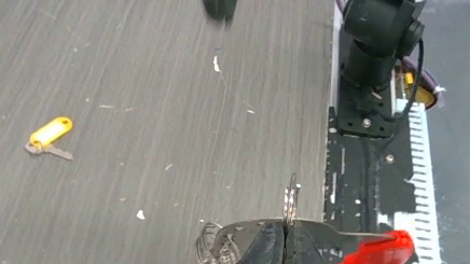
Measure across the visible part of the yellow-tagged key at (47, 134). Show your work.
Physical size ≈ 4.8 cm
Endpoints: (32, 145), (70, 120)
Size in pixels = sqrt((70 - 32)^2 + (145 - 120)^2) = 45 px
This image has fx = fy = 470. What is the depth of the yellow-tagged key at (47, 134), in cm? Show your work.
Depth = focal length * physical size / size in pixels = 470 * 4.8 / 45 = 50.1 cm
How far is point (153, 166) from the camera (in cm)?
51.6
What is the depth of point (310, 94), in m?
0.605
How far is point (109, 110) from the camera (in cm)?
54.9
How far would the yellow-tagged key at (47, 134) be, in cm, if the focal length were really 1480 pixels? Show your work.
Depth = focal length * physical size / size in pixels = 1480 * 4.8 / 45 = 157.9 cm
